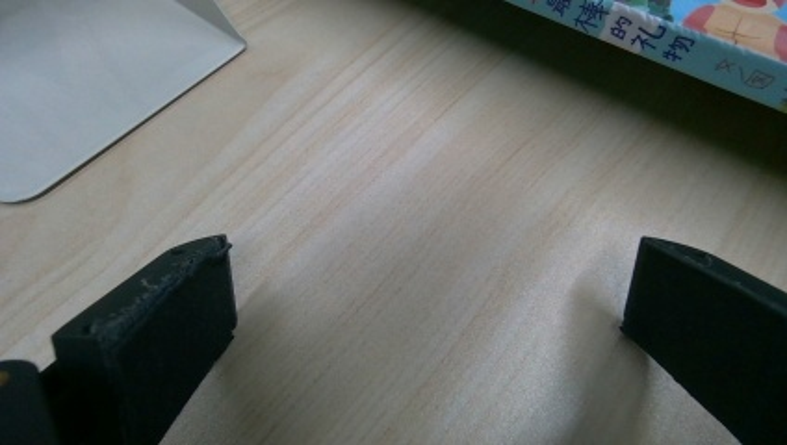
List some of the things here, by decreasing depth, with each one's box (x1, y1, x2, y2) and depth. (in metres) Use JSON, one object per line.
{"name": "white metal bookend", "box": [0, 0, 245, 202], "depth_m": 0.131}
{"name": "blue children's book", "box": [509, 0, 787, 111], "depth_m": 0.087}

